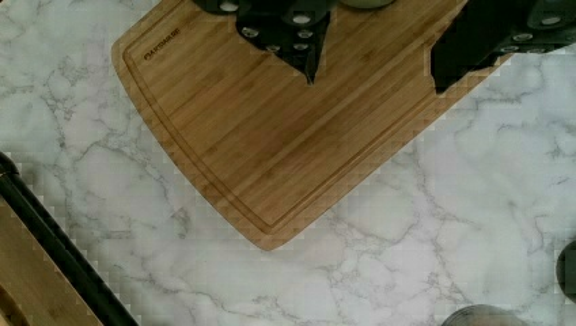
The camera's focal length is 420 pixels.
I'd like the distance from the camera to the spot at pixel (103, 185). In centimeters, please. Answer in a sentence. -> Its depth is about 46.9 cm.
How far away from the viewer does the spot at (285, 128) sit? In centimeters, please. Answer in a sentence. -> The spot at (285, 128) sits about 44.7 cm away.
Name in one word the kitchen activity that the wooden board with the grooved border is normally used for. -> Cutting
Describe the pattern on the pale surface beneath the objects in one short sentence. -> It has a white marble pattern with grey veins.
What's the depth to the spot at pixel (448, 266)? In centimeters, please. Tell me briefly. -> 42.3 cm.
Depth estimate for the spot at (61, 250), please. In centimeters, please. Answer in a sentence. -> The camera is 37.3 cm from the spot at (61, 250).
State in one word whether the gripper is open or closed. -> Open
